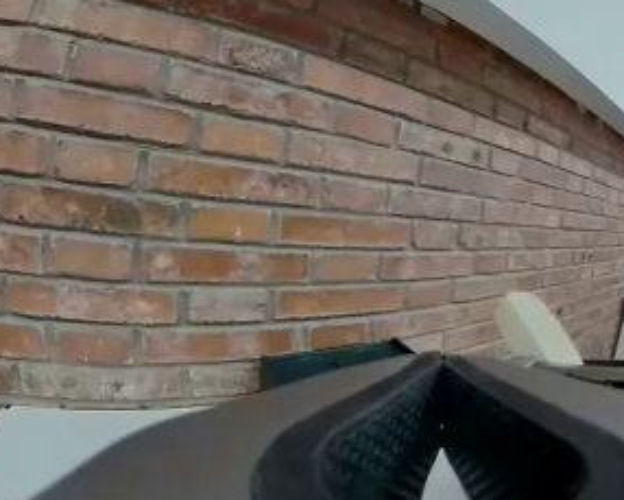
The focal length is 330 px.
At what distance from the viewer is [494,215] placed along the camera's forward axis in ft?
2.155

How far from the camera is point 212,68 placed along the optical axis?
0.426 metres

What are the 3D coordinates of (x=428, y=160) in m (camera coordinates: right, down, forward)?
(0.209, -0.165, 0.566)

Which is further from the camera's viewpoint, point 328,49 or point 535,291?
point 535,291

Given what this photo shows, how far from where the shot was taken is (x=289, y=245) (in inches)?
20.51

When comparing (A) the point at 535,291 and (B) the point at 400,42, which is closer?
(B) the point at 400,42

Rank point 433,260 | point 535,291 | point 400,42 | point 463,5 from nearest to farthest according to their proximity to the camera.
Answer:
1. point 463,5
2. point 400,42
3. point 433,260
4. point 535,291

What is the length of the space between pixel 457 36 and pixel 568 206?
63.7 centimetres

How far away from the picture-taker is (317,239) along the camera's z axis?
1.747 feet

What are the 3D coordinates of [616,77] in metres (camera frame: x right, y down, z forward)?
(0.775, -0.452, 0.535)

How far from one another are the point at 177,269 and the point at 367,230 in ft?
0.963

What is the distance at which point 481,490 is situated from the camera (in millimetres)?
83

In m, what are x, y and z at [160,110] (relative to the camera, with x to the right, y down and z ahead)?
(-0.206, -0.170, 0.421)

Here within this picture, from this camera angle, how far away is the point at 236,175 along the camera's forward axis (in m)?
0.473

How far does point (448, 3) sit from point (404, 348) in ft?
2.010

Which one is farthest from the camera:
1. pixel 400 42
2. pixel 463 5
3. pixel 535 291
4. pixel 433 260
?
pixel 535 291

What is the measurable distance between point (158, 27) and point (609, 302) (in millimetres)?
1698

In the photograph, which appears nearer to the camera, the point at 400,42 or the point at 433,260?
the point at 400,42

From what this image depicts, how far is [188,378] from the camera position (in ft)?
1.694

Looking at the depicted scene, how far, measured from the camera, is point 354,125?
0.508m

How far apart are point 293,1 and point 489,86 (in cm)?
44.0

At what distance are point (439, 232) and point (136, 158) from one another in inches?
20.33

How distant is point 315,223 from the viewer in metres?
0.526
